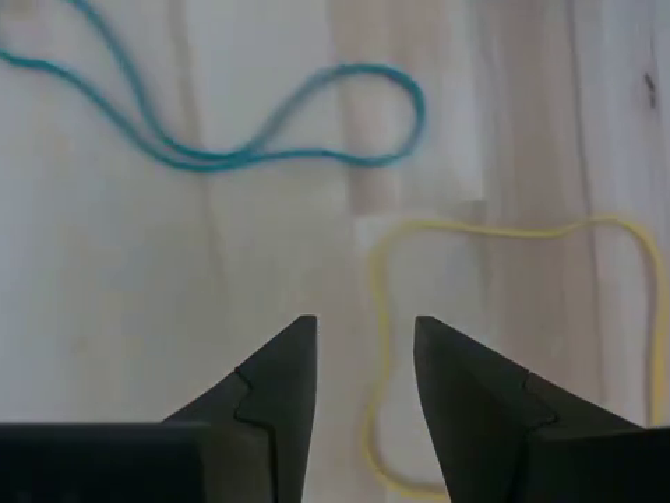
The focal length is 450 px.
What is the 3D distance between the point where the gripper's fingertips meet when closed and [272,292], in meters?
0.048

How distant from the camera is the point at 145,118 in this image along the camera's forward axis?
140 mm

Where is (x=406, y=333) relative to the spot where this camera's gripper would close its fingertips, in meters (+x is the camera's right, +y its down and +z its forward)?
(0.016, 0.008, 0.042)

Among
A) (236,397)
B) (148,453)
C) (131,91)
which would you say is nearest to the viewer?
(148,453)

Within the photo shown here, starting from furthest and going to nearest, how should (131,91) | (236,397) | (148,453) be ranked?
(131,91) > (236,397) > (148,453)

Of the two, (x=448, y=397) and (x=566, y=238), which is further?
(x=566, y=238)

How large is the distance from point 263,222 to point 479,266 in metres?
0.072

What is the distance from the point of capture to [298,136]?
14.4 centimetres

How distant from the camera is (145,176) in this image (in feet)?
0.465

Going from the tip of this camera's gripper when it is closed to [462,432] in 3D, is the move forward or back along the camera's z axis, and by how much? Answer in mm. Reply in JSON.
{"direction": "back", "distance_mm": 31}

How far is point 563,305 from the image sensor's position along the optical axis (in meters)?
0.154

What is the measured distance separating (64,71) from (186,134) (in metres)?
0.042

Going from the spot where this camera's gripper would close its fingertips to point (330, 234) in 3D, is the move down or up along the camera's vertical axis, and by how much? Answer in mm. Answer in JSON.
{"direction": "up", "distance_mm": 25}

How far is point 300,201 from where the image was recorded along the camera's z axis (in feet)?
0.478

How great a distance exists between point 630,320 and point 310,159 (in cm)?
12.1

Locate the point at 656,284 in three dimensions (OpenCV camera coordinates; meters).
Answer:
(0.110, 0.011, 0.156)

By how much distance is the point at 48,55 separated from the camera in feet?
0.449

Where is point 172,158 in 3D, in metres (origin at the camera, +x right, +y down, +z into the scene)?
(-0.051, -0.029, 0.142)

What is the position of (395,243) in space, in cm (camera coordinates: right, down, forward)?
(2.0, -0.2, 14.9)

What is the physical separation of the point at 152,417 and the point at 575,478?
0.441 ft

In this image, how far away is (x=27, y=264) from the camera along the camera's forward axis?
141 mm

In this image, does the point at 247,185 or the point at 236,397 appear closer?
the point at 236,397

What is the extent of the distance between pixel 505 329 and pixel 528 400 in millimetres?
92

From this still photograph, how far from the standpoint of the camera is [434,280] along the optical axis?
0.494 ft

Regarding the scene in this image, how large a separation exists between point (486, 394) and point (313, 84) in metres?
0.109

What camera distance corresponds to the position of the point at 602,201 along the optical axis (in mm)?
152

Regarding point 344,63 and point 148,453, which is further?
point 344,63
